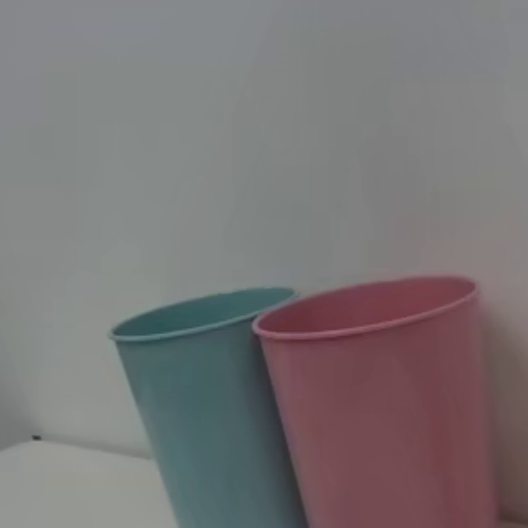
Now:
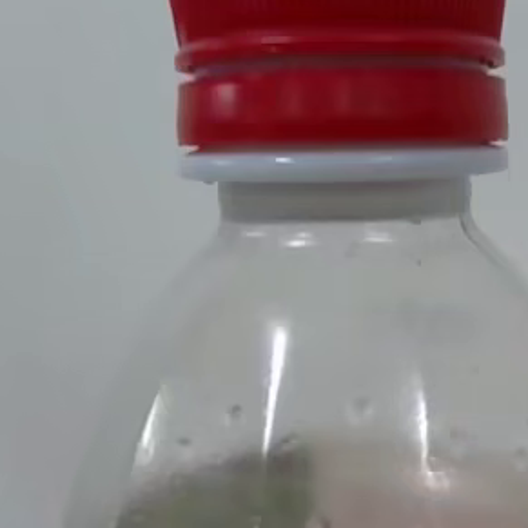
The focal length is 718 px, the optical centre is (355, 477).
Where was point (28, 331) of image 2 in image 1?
[386, 109]
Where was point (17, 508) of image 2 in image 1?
[359, 239]
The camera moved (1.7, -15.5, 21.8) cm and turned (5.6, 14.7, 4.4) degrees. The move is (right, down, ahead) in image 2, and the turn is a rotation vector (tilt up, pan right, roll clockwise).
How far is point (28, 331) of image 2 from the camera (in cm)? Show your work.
Match in image 1: (386, 109)
Lens distortion: small
Corrected for the turn = (386, 109) rotated by (-5.6, -14.7, -4.4) degrees = (177, 191)
Parallax in x = 177 - 28 = 149 px
Pixels from centre = 177 - 355 = -178 px
Depth = (focal length * move right - pixels from centre * move ahead) / parallax = (718 * 1.7 - (-178) * 21.8) / 149 = (1220.6 - (-3880.4)) / 149 = 5101 / 149 = 34.2 cm
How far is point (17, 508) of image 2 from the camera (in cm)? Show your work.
Match in image 1: (359, 239)
Lens distortion: small
Corrected for the turn = (359, 239) rotated by (-5.6, -14.7, -4.4) degrees = (157, 316)
Parallax in y = 316 - 508 = -192 px
Pixels from centre = 316 - 477 = -161 px
Depth = (focal length * move down - pixels from centre * move ahead) / parallax = (718 * (-15.5) - (-161) * 21.8) / (-192) = (-11129 - (-3509.8)) / (-192) = -7619.2 / (-192) = 39.7 cm
